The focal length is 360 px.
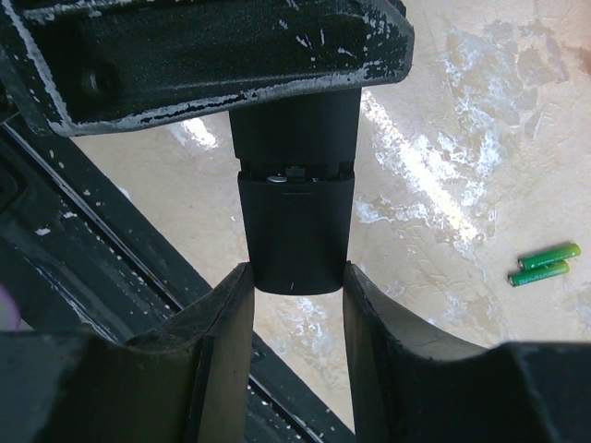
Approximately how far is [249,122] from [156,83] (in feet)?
0.104

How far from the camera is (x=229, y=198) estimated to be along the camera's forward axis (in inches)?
11.37

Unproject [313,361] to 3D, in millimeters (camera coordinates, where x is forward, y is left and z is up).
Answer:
(322, -9, -119)

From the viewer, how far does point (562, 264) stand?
280mm

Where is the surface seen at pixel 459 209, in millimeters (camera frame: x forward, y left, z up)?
(282, -122, 13)

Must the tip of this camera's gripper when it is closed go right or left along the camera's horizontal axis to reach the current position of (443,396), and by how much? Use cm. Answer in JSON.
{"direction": "right", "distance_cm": 2.0}

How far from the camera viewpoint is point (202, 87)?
8.4 cm

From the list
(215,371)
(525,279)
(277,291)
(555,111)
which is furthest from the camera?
(525,279)

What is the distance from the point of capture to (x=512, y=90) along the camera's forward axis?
259 mm

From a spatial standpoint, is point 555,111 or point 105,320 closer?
point 555,111

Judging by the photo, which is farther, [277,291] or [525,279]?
[525,279]

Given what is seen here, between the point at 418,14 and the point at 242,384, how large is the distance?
0.854 feet

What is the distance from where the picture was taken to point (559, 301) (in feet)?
0.970

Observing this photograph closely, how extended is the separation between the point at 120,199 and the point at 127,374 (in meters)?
0.284

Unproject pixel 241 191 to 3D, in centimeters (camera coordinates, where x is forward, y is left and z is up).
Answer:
(12.6, 2.1, 1.2)

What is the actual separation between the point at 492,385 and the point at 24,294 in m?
0.377

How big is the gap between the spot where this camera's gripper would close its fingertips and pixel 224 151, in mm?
162

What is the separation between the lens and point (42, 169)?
0.292 meters

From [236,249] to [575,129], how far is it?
272 millimetres

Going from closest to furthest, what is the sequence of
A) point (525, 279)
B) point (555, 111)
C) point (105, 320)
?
point (555, 111) < point (525, 279) < point (105, 320)

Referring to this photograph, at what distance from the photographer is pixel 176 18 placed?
0.254ft

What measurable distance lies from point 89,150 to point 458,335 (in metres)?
0.338

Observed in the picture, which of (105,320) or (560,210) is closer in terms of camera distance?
(560,210)

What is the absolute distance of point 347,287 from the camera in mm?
123

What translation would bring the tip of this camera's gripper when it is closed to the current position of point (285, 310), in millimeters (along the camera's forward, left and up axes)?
(161, 13, -53)

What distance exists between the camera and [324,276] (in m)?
0.142

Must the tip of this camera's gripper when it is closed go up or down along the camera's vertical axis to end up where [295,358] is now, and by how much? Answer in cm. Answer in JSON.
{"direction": "down", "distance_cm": 9.9}
